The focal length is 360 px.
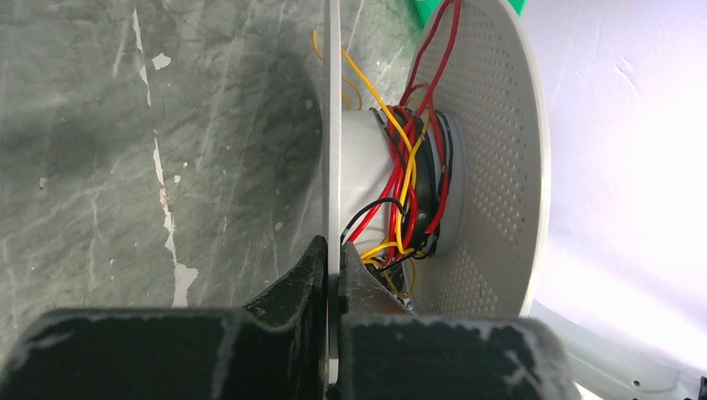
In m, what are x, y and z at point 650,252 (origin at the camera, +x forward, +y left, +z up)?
(0.627, -0.526, -0.088)

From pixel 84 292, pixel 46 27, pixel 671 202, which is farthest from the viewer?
pixel 671 202

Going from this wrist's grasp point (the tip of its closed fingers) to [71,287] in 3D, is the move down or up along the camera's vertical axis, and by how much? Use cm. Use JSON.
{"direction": "down", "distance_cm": 2.3}

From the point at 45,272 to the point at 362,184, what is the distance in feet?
0.475

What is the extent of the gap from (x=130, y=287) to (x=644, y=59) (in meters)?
0.730

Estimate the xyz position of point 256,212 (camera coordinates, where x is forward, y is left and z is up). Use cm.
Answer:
(25.4, 6.8, -0.8)

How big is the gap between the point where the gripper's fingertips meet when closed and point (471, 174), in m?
0.065

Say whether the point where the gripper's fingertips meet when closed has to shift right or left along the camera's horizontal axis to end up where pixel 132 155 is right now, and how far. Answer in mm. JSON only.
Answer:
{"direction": "left", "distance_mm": 101}

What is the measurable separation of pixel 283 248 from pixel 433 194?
16.6 cm

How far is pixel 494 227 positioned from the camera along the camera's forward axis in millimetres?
135

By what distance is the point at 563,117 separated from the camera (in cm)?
64.0

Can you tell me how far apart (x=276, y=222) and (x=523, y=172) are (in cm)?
19.7

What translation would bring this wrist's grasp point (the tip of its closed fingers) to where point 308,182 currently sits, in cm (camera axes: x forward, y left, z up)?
(14.4, 2.9, 3.4)

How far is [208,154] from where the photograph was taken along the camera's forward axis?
208 mm

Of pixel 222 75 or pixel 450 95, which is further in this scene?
pixel 222 75

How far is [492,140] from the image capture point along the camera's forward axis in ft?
0.456

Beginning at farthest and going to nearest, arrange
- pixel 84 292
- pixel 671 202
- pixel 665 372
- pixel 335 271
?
1. pixel 671 202
2. pixel 665 372
3. pixel 84 292
4. pixel 335 271

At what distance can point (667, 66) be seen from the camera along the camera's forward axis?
0.542m

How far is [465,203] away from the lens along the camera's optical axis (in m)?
0.160

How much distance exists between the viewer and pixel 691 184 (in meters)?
0.567

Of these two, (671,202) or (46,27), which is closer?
(46,27)

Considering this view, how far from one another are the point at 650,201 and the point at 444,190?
0.645m

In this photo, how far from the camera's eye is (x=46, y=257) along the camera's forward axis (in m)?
0.156

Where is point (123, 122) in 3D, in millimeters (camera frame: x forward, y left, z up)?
(165, 106, 37)

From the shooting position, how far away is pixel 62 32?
138 mm

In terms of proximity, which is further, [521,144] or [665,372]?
[665,372]

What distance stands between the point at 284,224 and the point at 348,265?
184 millimetres
